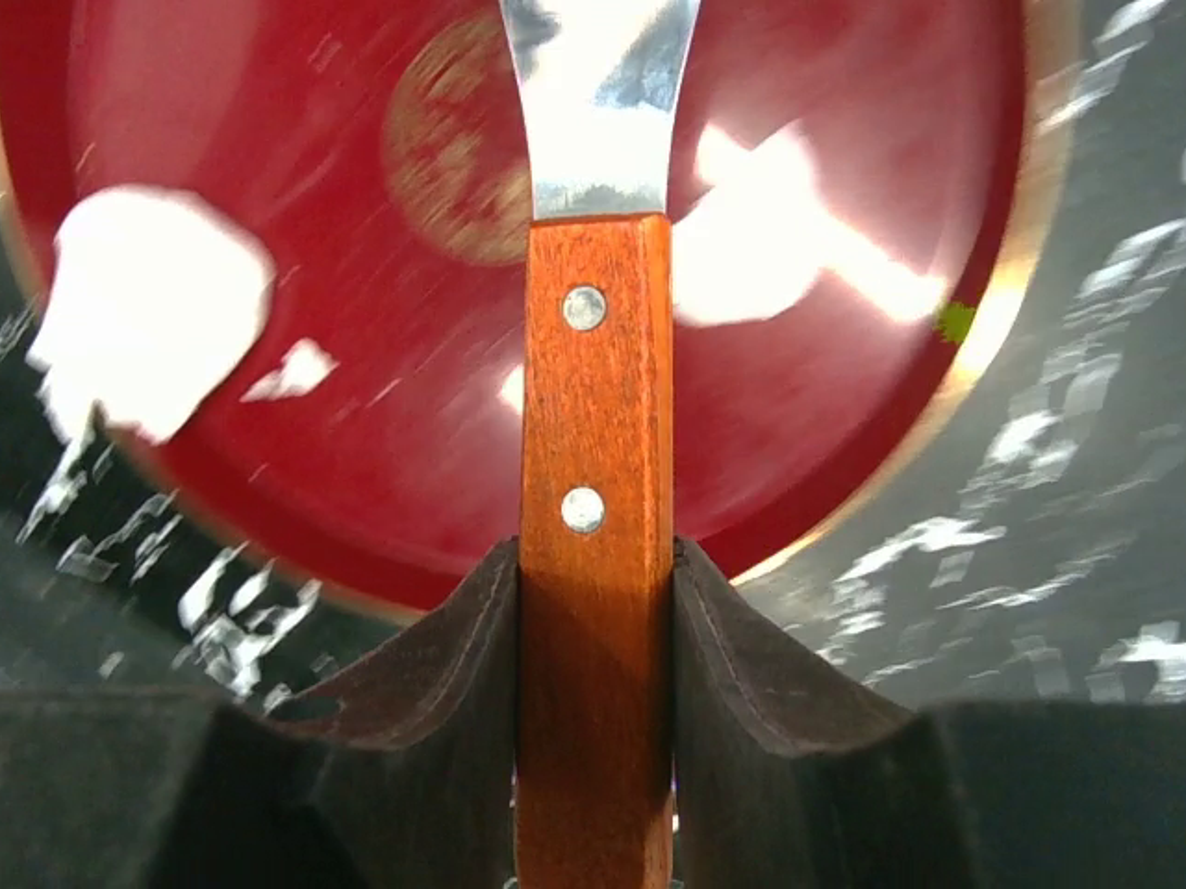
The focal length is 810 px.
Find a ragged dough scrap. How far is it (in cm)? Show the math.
Position in the image: (156, 315)
Edges: (126, 424), (182, 193)
Size in pixels = √((182 - 126)² + (424 - 193)²) = 238 px
Physical size ≈ 7.5 cm
Depth = focal length × physical size / size in pixels = 810 × 7.5 / 238 = 25.5 cm
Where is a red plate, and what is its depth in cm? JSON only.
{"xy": [325, 112], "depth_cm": 24.6}
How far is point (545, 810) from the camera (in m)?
0.119
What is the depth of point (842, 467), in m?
0.251
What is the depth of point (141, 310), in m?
0.248
